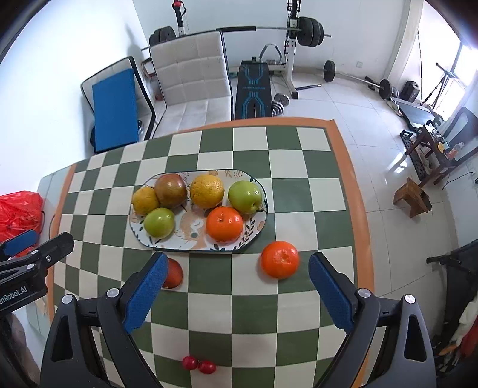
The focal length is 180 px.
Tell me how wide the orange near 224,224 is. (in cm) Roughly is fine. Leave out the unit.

6

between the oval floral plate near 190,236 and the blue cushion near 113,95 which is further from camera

blue cushion

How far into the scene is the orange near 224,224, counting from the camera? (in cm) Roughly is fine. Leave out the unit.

29

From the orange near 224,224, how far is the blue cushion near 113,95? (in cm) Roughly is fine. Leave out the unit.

100

